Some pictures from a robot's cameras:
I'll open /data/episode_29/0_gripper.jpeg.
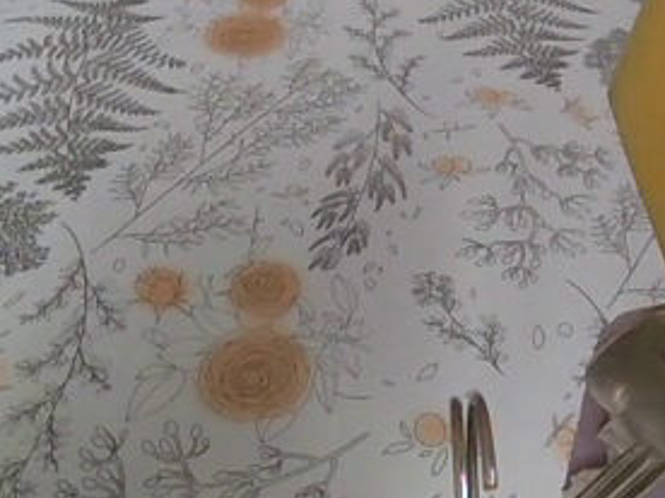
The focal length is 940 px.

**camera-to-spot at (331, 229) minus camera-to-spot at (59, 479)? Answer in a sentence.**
Along the viewing axis, the spot at (331, 229) lies beyond the spot at (59, 479) by 7.9cm.

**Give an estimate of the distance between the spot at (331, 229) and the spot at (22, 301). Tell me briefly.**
The spot at (331, 229) and the spot at (22, 301) are 12.0cm apart.

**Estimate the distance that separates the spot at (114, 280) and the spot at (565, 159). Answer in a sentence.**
From the spot at (114, 280) to the spot at (565, 159) it is 20.1cm.

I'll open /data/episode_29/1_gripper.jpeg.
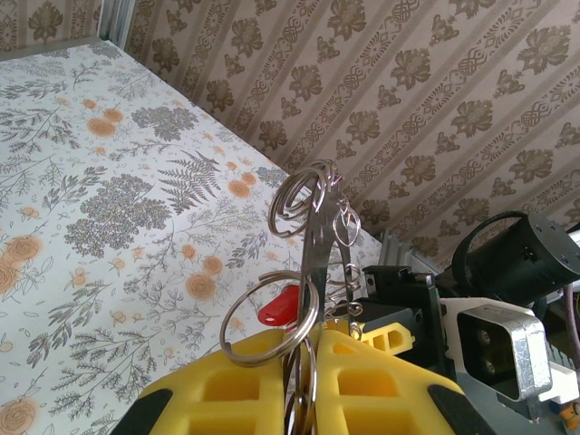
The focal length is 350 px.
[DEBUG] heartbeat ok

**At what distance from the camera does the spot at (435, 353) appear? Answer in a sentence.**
From where the picture was taken, the spot at (435, 353) is about 23.4cm away.

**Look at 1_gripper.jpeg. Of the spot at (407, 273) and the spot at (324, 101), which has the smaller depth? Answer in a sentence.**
Of the spot at (407, 273) and the spot at (324, 101), the lower depth value goes to the spot at (407, 273).

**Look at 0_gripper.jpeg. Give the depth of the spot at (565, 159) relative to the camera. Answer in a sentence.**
The distance between the lens and the spot at (565, 159) is 42.0cm.

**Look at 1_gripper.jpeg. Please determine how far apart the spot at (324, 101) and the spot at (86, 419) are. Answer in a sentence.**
The real-world distance between the spot at (324, 101) and the spot at (86, 419) is approximately 61.1cm.

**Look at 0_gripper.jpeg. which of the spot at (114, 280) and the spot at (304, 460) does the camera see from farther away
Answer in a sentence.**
Of the spot at (114, 280) and the spot at (304, 460), the one sitting further away is the spot at (114, 280).

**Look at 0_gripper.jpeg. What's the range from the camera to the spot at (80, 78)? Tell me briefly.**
The camera depth at the spot at (80, 78) is 46.4cm.

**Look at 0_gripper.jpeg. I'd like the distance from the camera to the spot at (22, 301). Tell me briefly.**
Measured from the camera, the spot at (22, 301) is 36.4cm away.

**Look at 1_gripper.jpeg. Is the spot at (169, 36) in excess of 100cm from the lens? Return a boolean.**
False

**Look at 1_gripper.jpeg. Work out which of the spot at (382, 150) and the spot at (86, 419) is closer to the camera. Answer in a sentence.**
Depth-wise, of the spot at (382, 150) and the spot at (86, 419), the nearer is the spot at (86, 419).

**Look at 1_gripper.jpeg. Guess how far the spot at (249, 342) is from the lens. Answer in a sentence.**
Looking through the camera, the spot at (249, 342) is about 8.3cm away.

